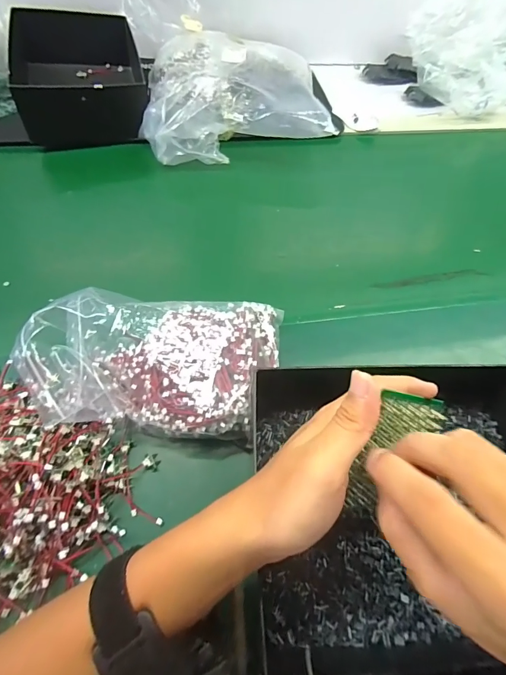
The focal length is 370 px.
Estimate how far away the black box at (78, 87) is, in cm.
62.8
